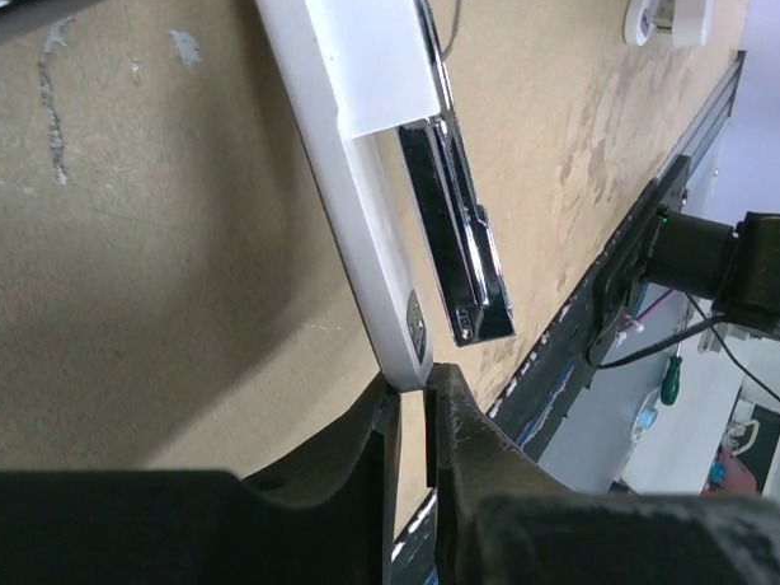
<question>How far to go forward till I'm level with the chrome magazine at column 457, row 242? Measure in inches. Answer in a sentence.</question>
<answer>That'd be 0.4 inches.</answer>
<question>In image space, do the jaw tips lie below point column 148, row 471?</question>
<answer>No.</answer>
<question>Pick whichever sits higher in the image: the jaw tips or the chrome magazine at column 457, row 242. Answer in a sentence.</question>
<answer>In the image, the chrome magazine at column 457, row 242 appears higher than the jaw tips.</answer>
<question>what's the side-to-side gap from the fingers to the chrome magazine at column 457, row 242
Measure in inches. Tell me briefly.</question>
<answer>About 0.4 inches right.</answer>
